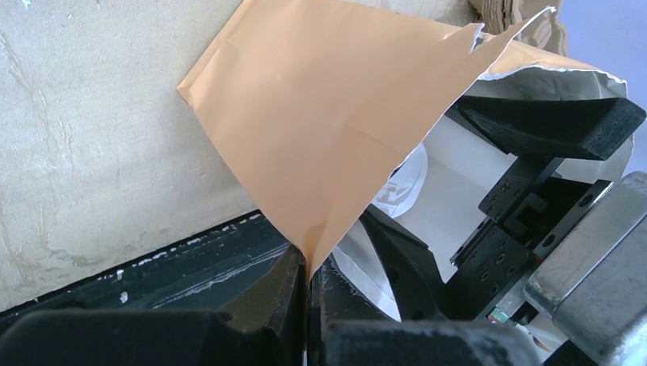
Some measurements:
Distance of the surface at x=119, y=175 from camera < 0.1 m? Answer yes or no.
No.
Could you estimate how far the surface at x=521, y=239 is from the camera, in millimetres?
About 166 mm.
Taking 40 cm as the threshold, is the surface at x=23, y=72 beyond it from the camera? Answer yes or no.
No.
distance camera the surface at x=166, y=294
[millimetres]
About 375 mm.
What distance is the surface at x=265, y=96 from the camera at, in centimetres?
About 20.5 cm.
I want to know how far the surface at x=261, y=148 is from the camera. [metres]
About 0.186 m.
